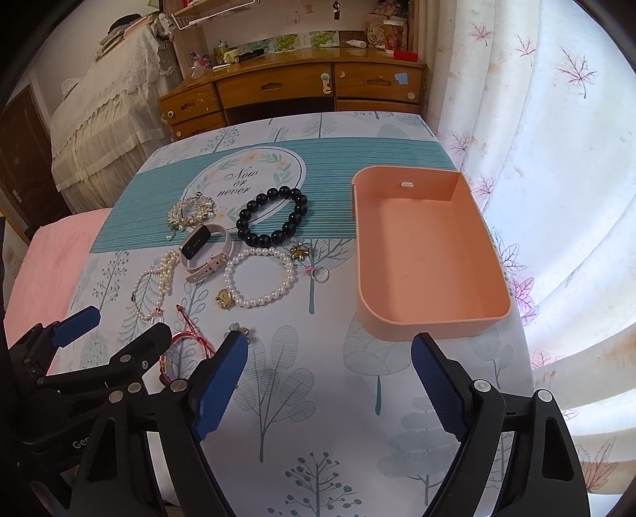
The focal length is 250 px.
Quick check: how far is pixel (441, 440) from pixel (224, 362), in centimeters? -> about 18.0 cm
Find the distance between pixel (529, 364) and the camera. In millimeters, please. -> about 167 mm
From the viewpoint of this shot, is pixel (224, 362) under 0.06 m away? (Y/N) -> N
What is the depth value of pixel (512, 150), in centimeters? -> about 26.5 cm
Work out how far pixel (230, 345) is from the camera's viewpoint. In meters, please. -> about 0.091 m
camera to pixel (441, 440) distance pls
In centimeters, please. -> about 14.9 cm
